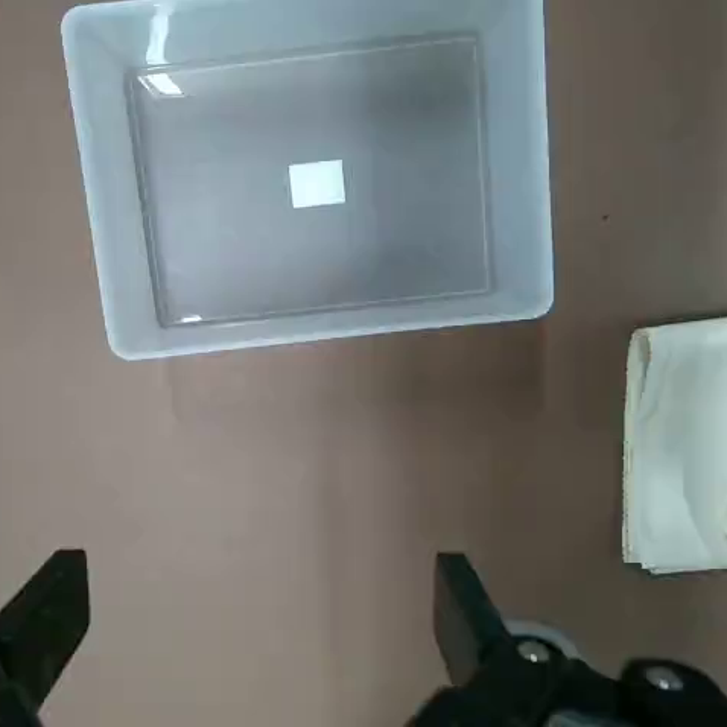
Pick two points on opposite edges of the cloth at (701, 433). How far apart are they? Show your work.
Real span ~ 23.2 cm
Edges: (701, 321), (701, 569)
Span in the image = 569 - 321 = 248 px
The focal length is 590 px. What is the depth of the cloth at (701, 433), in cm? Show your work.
Depth = focal length * real span / span in the image = 590 * 23.2 / 248 = 55.2 cm
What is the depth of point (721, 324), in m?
0.509
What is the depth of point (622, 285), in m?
0.518
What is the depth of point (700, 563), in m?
0.543
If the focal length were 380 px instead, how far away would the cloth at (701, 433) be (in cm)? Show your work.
Depth = focal length * real span / span in the image = 380 * 23.2 / 248 = 35.5 cm
